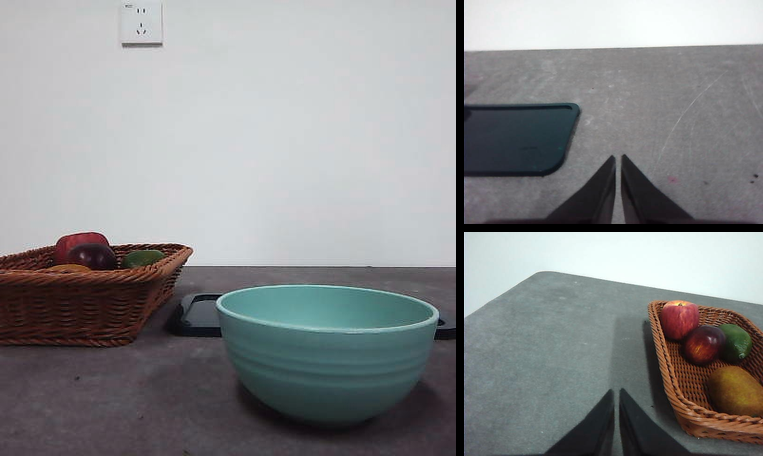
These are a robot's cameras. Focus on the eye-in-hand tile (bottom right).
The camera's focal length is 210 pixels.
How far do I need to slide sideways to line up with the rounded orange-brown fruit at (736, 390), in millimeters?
right by 142 mm
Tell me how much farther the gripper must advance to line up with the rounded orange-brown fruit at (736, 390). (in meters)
around 0.115 m
